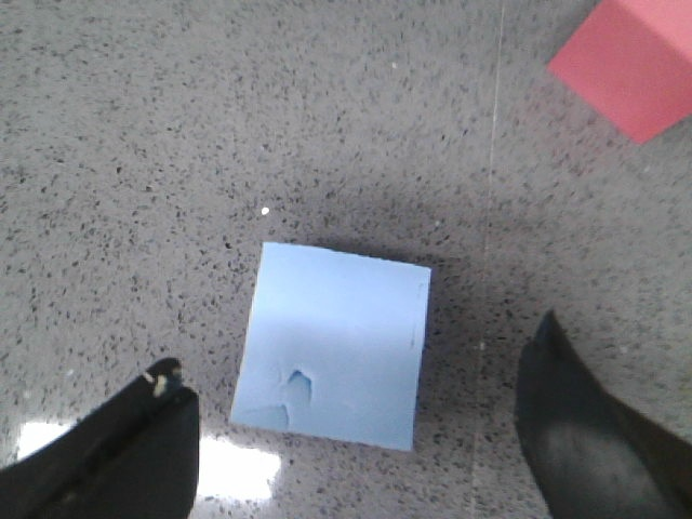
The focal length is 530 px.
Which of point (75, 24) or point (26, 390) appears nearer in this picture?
point (26, 390)

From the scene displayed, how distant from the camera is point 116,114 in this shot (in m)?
0.250

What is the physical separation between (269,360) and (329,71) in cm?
15.3

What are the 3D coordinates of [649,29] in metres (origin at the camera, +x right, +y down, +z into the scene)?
(0.123, -0.087, 0.216)

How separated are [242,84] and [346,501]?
0.194 meters

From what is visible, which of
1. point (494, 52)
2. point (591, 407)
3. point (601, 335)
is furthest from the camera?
point (494, 52)

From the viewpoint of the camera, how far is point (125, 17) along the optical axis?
261mm

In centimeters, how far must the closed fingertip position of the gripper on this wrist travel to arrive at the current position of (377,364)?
6.3

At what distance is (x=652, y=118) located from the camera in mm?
249

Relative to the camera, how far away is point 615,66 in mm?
241

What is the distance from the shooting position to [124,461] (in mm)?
84

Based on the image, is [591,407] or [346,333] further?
[346,333]

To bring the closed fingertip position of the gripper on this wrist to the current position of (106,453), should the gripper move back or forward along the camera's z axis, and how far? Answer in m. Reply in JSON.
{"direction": "back", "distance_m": 0.037}

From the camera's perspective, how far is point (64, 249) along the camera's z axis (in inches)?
9.24

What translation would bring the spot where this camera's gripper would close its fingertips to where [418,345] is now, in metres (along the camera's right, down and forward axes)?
(0.023, 0.002, 0.064)

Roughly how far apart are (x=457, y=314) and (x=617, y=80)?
13.0cm

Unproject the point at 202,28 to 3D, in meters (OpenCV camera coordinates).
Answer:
(-0.069, -0.107, 0.263)

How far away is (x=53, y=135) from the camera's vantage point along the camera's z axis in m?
0.246

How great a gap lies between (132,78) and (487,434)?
0.756 ft

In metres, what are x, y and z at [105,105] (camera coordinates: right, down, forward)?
(-0.111, -0.066, 0.251)

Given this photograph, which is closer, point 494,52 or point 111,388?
point 111,388

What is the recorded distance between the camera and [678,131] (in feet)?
0.894

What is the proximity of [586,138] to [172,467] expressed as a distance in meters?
0.245

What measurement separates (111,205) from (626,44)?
9.25 inches

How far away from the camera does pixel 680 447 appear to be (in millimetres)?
76

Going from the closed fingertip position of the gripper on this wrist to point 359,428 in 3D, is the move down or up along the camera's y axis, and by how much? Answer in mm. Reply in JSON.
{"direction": "down", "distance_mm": 27}

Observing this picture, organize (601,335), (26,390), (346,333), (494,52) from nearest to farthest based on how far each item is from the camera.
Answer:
(346,333), (26,390), (601,335), (494,52)
